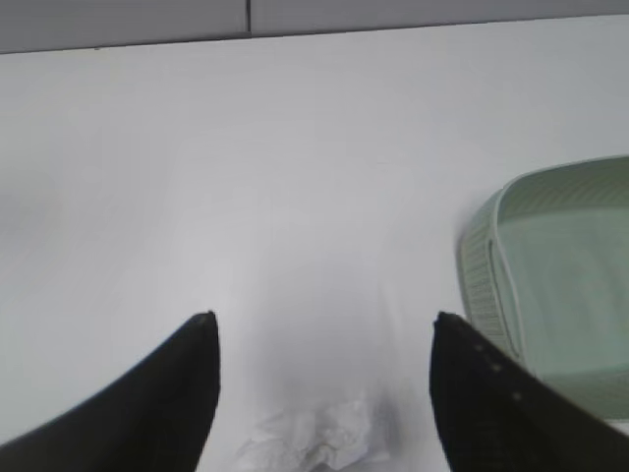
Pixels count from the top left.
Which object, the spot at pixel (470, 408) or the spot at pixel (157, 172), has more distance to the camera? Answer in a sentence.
My answer is the spot at pixel (157, 172).
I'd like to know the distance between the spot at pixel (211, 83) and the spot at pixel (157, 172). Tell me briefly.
approx 0.083 meters
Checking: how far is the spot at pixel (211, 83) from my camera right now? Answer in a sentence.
The spot at pixel (211, 83) sits about 0.378 meters away.
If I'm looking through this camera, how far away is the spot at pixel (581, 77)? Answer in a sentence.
The camera is 0.414 meters from the spot at pixel (581, 77).
